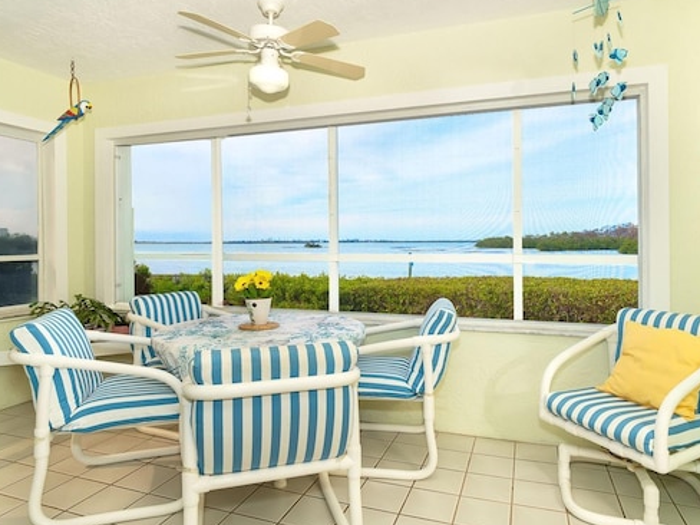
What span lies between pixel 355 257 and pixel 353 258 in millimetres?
15

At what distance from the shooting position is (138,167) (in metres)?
4.12

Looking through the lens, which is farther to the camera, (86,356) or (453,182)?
(453,182)

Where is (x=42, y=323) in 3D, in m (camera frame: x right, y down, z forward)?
(-1.37, 0.27, 2.07)

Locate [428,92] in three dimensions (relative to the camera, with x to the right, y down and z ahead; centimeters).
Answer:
(51, -111, 304)

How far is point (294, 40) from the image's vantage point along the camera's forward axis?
85.3 inches

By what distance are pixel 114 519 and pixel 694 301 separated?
10.3ft

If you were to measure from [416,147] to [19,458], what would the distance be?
3179 mm

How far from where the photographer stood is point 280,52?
7.38 ft

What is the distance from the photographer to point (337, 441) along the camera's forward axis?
1.69 m

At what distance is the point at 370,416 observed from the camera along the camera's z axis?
3.27 m

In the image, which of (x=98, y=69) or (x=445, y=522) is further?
(x=98, y=69)

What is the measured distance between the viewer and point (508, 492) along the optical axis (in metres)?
2.34

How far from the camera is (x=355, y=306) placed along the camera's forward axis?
3486 millimetres

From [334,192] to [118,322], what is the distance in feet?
7.20

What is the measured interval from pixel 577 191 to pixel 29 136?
419cm

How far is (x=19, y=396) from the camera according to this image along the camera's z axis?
3702 millimetres

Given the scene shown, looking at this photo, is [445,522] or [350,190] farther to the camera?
[350,190]

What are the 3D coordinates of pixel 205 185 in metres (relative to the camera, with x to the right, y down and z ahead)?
(-1.20, -0.64, 3.89)

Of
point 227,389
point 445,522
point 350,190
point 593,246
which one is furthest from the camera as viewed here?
point 350,190

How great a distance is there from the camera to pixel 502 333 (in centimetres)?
296

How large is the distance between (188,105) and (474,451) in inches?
129

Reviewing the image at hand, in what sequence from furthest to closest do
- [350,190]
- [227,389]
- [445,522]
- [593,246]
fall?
[350,190]
[593,246]
[445,522]
[227,389]
